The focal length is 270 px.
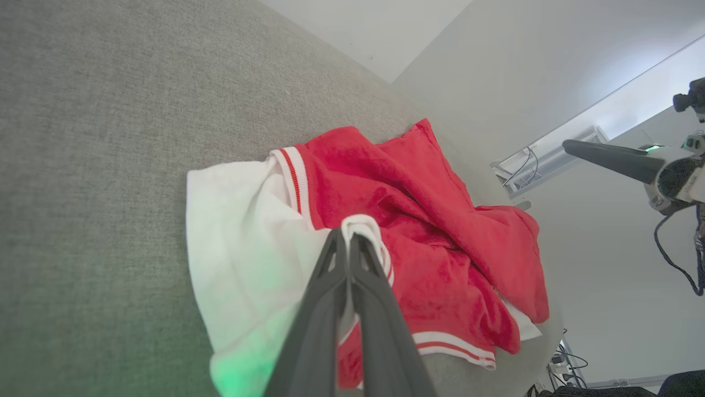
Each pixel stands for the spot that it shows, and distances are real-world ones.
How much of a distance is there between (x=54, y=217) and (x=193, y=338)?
0.07 m

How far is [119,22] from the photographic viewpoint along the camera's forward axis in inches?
5.86

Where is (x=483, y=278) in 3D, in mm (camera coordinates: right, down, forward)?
(125, 84, 254)

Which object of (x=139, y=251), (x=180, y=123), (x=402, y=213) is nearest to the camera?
(x=139, y=251)

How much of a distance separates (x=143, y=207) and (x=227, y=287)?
0.05 meters

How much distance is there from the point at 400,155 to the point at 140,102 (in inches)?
8.05

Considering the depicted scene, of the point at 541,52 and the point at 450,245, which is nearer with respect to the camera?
the point at 450,245

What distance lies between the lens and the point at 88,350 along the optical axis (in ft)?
0.29

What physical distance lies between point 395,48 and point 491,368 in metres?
0.63

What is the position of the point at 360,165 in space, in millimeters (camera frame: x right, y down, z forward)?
(6, -18, 195)

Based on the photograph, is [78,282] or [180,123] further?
[180,123]

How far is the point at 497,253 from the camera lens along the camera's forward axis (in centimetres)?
26.2

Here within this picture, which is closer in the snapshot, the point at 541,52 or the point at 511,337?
the point at 511,337

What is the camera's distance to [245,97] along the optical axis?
182 mm

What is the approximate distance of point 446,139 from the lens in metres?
0.41

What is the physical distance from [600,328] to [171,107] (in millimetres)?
1454

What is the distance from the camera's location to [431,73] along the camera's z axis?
0.77 metres

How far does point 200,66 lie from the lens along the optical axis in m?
0.17

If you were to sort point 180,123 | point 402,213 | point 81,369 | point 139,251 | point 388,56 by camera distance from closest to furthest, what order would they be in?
point 81,369, point 139,251, point 180,123, point 402,213, point 388,56

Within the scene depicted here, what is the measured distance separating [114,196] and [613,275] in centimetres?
142.8

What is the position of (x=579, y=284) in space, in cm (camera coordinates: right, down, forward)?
(91.2, 37.9, 105.1)

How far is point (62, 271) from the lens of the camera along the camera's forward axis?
0.09 metres

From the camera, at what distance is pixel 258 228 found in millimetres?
124
